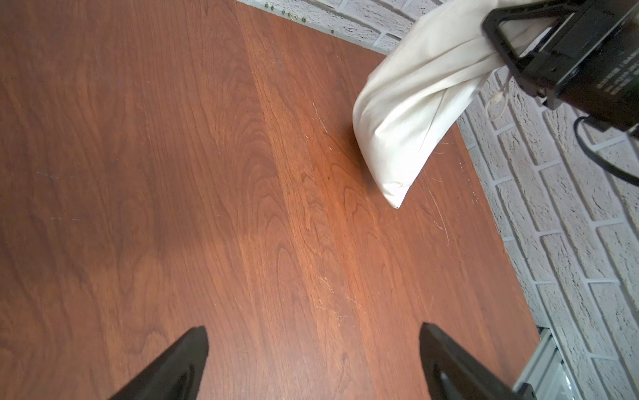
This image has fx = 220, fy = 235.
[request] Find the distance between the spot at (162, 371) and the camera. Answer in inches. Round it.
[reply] 3
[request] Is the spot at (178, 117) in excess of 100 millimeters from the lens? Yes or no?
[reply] Yes.
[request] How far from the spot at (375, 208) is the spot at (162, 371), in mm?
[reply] 339
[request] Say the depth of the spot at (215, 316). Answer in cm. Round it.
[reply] 22
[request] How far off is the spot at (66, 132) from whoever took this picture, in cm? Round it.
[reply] 20
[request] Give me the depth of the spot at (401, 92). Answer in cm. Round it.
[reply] 28
